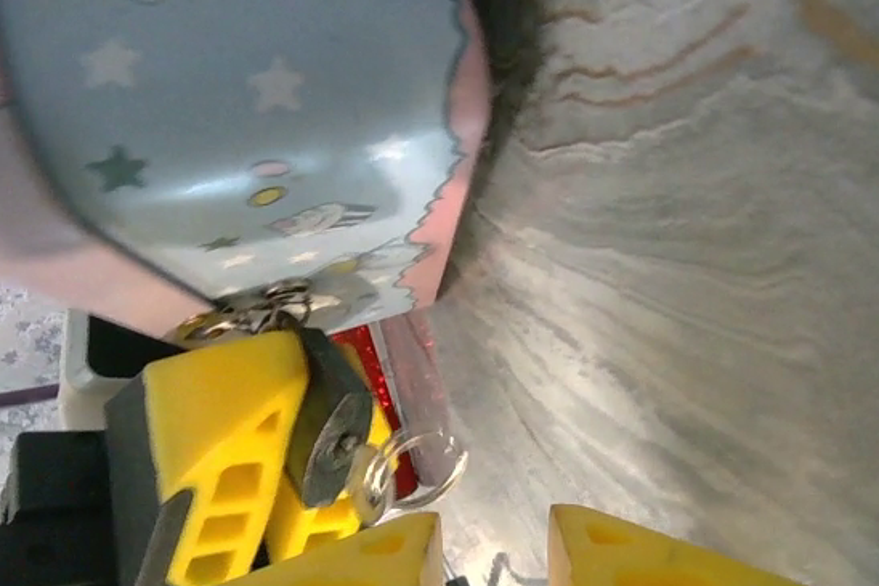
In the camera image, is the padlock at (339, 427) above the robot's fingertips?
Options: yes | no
yes
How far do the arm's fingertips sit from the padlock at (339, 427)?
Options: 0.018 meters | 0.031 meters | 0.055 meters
0.055 meters
